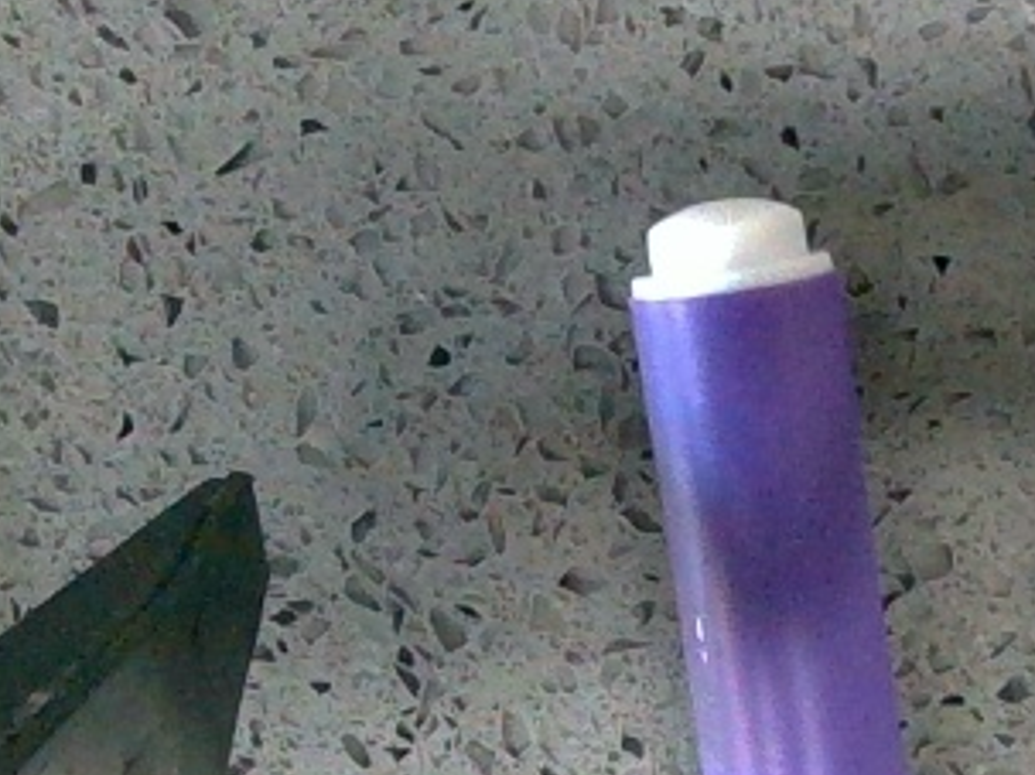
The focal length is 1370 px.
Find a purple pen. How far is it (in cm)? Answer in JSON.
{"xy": [742, 312], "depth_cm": 9.6}
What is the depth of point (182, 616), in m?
0.086
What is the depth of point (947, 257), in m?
0.105
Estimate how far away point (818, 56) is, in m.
0.106
